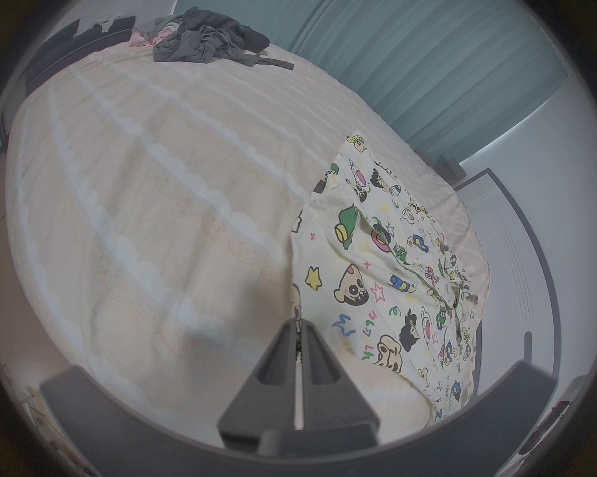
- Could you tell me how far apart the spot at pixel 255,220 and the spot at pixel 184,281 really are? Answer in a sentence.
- distance from the spot at pixel 255,220 to the spot at pixel 184,281 is roughly 2.8 inches
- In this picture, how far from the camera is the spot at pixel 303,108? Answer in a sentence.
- Looking through the camera, the spot at pixel 303,108 is about 10.9 inches away.
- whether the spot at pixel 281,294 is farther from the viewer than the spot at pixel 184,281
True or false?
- True.
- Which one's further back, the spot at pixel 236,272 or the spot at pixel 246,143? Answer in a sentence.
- Of the spot at pixel 236,272 and the spot at pixel 246,143, the one with the larger depth is the spot at pixel 246,143.
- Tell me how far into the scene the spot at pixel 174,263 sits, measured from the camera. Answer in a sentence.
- From where the picture was taken, the spot at pixel 174,263 is about 3.6 inches away.
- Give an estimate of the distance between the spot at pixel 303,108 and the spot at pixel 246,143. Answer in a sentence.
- The vector from the spot at pixel 303,108 to the spot at pixel 246,143 has a length of 8.2 inches.
